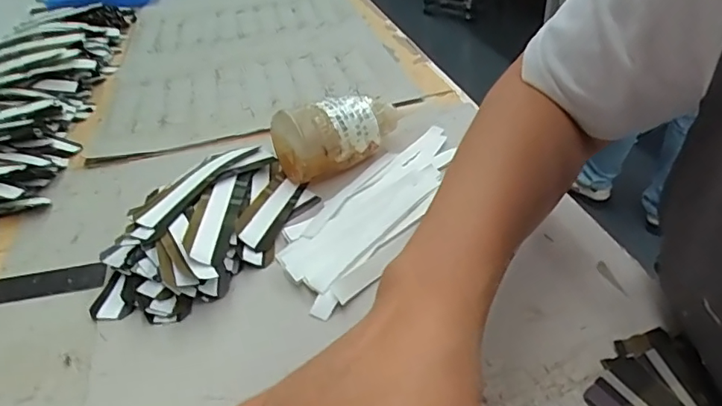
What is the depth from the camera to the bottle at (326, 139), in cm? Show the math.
Edge pixels: (274, 151), (399, 117)
Actual size parallel to the image plane ≈ 11.8 cm
Size in pixels = √((399 − 274)² + (151 − 117)²) = 130 px
Focal length ≈ 530 px
Depth = focal length × actual size ÷ size in pixels = 530 × 11.8 ÷ 130 = 48.1 cm
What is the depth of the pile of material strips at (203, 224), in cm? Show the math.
Edge pixels: (89, 313), (286, 178)
Actual size parallel to the image plane ≈ 19.5 cm
Size in pixels = √((286 − 89)² + (313 − 178)²) = 239 px
Depth = focal length × actual size ÷ size in pixels = 530 × 19.5 ÷ 239 = 43.2 cm
